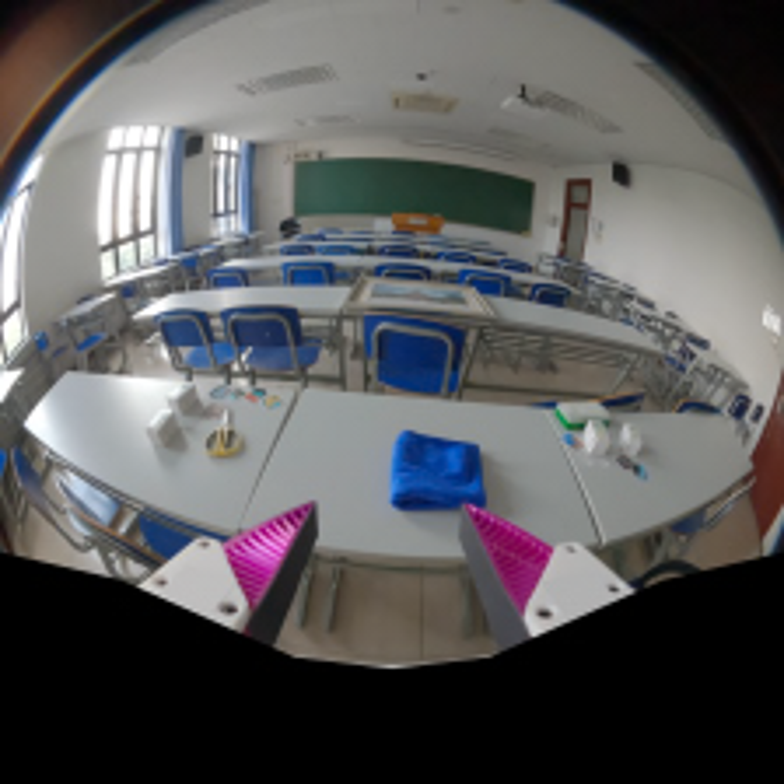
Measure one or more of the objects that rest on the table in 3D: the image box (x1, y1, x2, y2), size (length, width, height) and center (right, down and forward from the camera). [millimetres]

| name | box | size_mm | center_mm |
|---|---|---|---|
| blue folded towel | [392, 430, 486, 511] | [156, 140, 43] | [79, 137, 508] |

